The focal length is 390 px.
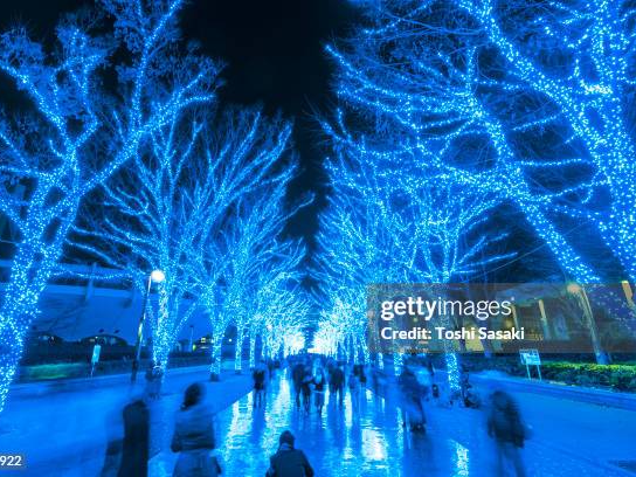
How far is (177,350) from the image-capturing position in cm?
5269

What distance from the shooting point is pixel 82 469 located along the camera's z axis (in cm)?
606

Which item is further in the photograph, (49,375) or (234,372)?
(234,372)

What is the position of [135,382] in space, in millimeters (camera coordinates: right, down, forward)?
(-8595, 6774, 18065)

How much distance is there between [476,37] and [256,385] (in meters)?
12.8

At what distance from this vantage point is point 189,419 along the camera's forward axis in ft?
13.3

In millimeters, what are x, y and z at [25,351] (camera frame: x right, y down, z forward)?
(-17462, 6722, 22686)

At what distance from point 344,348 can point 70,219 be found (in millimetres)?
60259

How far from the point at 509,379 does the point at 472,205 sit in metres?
13.0

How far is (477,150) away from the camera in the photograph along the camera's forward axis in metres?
12.7

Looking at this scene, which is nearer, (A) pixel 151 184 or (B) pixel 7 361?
(B) pixel 7 361

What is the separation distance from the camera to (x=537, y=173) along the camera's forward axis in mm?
18508

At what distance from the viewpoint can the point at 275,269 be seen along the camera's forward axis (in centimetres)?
3139

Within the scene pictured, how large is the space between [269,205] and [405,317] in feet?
78.2

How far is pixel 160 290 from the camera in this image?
55.0 ft

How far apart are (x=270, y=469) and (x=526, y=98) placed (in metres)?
9.80

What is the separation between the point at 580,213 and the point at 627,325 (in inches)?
130

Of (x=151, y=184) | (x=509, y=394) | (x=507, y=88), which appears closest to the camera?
(x=509, y=394)

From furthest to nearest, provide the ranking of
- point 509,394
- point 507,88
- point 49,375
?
point 49,375 → point 507,88 → point 509,394

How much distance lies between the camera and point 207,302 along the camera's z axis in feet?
72.6

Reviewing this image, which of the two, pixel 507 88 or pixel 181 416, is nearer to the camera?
pixel 181 416

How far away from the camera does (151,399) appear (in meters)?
11.9

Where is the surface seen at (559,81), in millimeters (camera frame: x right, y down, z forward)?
(4281, -2795, 7140)
